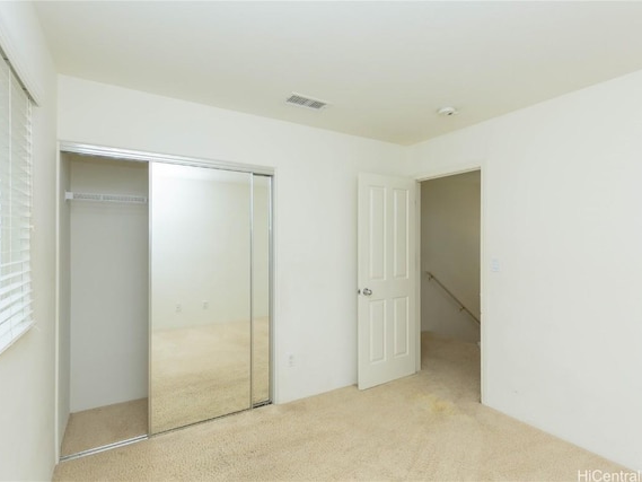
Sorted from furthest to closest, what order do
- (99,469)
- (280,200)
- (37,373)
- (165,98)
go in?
(280,200) > (165,98) > (99,469) > (37,373)

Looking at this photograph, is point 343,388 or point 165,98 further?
point 343,388

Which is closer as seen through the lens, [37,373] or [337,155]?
[37,373]

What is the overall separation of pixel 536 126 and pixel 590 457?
2316 millimetres

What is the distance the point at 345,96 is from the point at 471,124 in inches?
51.5

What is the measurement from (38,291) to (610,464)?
11.5ft

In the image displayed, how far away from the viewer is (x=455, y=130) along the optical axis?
334cm

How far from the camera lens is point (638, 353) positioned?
2.24 meters

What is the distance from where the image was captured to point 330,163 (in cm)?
336

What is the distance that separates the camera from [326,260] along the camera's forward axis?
3.33 meters

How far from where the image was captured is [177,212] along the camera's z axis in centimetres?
266

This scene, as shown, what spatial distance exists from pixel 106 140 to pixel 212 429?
2.21 meters

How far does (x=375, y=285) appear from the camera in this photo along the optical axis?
11.4 feet

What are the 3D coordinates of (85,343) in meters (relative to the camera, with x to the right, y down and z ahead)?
(-1.96, 0.85, 2.84)

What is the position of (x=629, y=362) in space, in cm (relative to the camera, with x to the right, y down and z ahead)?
(193, 77, 227)

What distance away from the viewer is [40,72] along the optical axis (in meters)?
1.68

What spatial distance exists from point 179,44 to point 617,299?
121 inches

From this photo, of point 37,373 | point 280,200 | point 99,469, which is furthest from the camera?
point 280,200

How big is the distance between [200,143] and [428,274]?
4.21 m

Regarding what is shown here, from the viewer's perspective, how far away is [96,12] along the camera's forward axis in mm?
1623

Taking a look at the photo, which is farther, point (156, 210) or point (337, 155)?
point (337, 155)

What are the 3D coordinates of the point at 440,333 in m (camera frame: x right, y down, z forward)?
(1.87, 1.46, 5.59)

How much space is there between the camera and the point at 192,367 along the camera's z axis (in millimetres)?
2805
